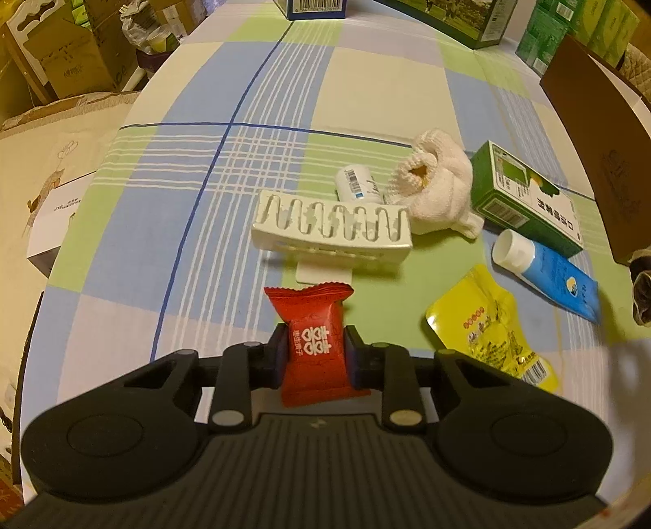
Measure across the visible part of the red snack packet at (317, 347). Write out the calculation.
Real size ≈ 5.7 cm
Edges: (308, 287), (326, 400)
Size in the image = √((326 − 308)² + (400 − 287)²) = 114 px
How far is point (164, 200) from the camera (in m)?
0.21
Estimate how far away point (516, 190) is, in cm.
18.2
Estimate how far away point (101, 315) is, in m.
0.17
